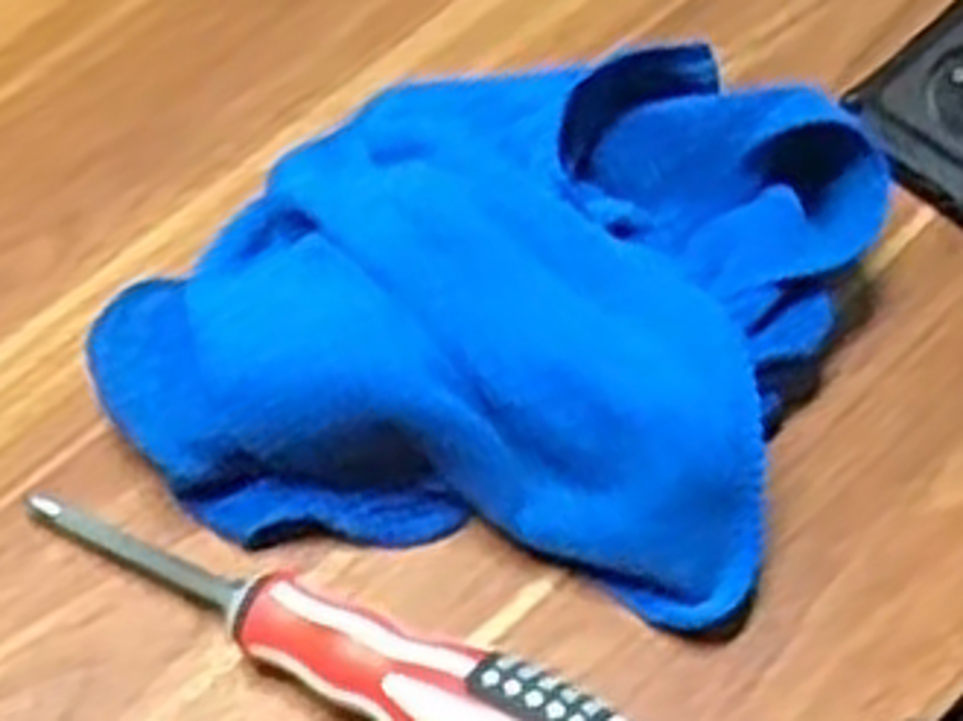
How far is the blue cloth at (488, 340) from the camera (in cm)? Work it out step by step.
Edges: (86, 335), (836, 335)
Actual size ≈ 20.9 cm
Size in pixels = 836 - 86 = 750 px
Focal length ≈ 1920 px
Distance from the camera = focal length * actual size / size in pixels = 1920 * 20.9 / 750 = 53.5 cm
